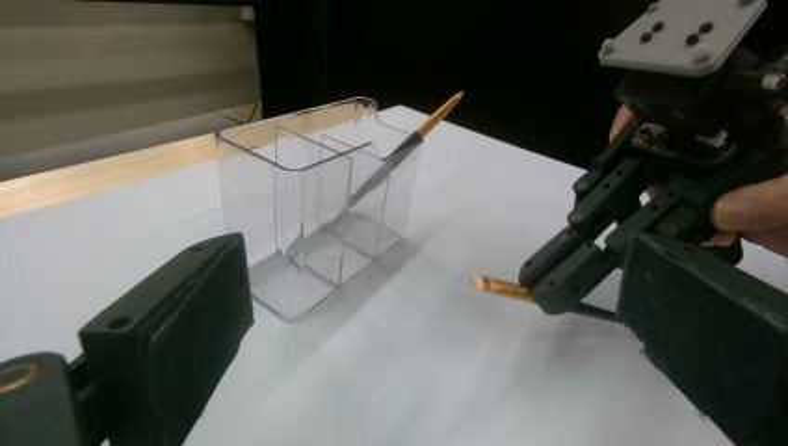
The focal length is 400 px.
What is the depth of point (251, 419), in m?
0.188
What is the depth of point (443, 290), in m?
0.285
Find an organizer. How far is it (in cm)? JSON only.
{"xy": [316, 181], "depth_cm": 20.0}
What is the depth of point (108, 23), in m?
1.212
